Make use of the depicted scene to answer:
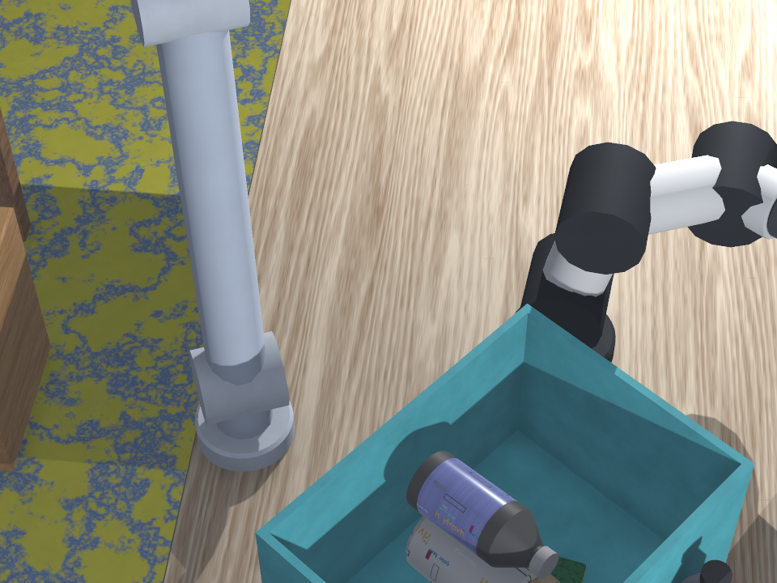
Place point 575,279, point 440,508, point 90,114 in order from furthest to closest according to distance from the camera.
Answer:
point 90,114, point 575,279, point 440,508

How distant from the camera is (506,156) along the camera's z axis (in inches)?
87.28

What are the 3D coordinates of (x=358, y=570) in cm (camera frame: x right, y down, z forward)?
(-3.3, 30.7, 179.7)

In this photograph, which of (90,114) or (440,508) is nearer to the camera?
(440,508)

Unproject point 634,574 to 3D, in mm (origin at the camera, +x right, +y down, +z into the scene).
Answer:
(234, 268, 1548)

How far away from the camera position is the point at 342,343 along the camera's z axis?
2010mm

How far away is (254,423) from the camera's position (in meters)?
1.861

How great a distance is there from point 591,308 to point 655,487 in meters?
0.219

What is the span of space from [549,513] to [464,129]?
630mm

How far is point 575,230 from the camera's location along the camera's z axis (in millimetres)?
1756

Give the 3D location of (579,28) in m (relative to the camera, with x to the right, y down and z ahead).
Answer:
(0.280, -0.384, 2.385)

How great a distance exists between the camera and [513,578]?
64.92 inches

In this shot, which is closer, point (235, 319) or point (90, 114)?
point (235, 319)

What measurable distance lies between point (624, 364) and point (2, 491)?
137.6cm

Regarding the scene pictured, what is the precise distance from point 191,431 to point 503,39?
3.383ft

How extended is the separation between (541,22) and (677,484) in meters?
0.896

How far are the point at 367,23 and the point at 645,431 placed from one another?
0.917m

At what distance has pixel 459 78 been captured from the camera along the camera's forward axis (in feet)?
7.604

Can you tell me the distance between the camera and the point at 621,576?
1793 millimetres

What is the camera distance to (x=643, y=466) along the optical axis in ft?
5.792

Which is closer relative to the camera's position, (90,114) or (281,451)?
(281,451)

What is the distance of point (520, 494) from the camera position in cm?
186.3

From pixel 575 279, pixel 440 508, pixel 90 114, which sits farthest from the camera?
pixel 90 114
